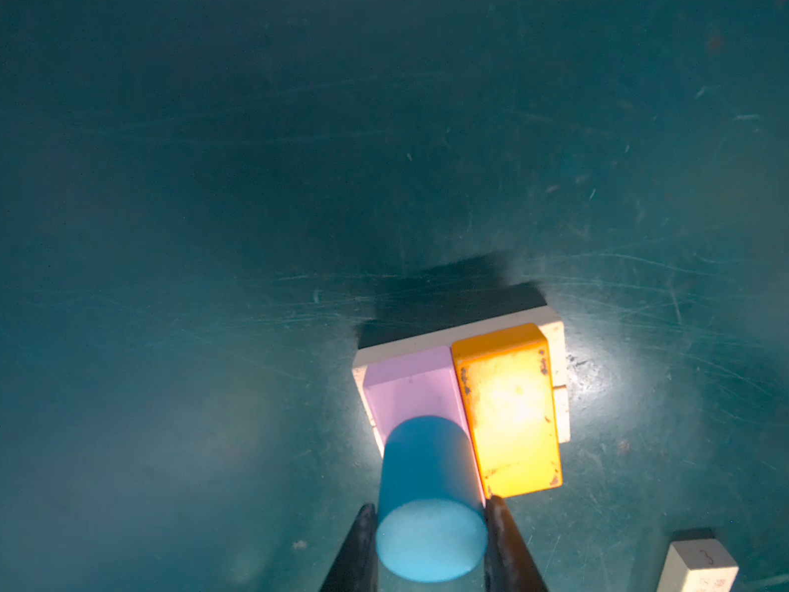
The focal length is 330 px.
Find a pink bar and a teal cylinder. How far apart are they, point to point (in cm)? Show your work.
Pink bar: at (411, 387), depth ≈ 10.9 cm
Teal cylinder: at (431, 530), depth ≈ 8.5 cm
Gap across the image ≈ 3.0 cm
Depth gap = 10.9 - 8.5 = 2.4 cm
Total distance = sqrt(gap across the image^2 + depth gap^2) = sqrt(3.0^2 + 2.4^2) = 3.8 cm
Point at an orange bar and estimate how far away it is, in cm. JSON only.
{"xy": [501, 362], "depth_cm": 10.6}
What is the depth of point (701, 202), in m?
0.117
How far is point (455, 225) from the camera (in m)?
0.119
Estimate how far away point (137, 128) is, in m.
0.107
